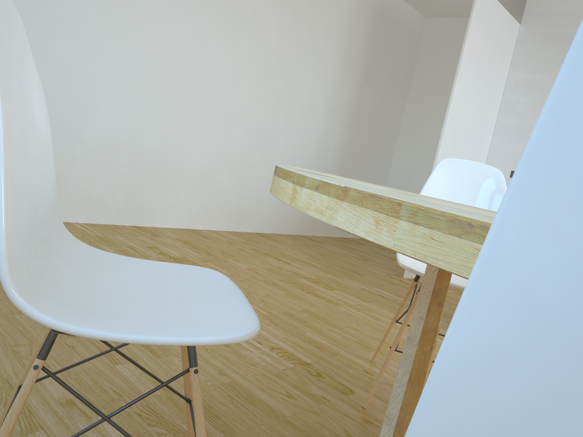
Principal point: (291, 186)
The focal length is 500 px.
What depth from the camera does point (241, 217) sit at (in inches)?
176

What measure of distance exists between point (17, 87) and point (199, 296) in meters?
0.48

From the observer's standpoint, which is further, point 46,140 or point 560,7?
point 560,7

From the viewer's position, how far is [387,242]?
0.69m

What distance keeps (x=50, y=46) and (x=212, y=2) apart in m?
1.26

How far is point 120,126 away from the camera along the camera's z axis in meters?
3.47

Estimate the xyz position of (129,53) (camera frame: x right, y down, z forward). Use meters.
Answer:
(-1.09, -0.90, 3.41)

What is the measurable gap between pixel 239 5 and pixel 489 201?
274 centimetres

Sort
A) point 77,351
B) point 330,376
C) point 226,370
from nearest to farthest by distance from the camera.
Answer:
point 77,351 < point 226,370 < point 330,376

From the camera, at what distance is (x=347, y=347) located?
7.16ft

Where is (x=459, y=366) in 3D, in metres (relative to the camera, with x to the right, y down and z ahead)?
(0.07, 0.07, 0.21)

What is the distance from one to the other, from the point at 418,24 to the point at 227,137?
3.03m

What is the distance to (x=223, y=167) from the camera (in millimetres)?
4197

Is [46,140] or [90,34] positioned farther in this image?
[90,34]

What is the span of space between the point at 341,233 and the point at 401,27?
239 cm

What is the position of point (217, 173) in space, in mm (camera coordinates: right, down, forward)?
(-610, -111, 4169)

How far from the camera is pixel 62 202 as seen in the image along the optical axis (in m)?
3.28

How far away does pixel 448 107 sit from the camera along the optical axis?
3.98 metres

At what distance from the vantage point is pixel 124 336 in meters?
0.67

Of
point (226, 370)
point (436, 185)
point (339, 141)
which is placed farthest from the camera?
point (339, 141)

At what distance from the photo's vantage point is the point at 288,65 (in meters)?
4.50

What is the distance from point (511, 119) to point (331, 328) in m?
3.12

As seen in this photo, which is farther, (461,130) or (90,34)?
(461,130)
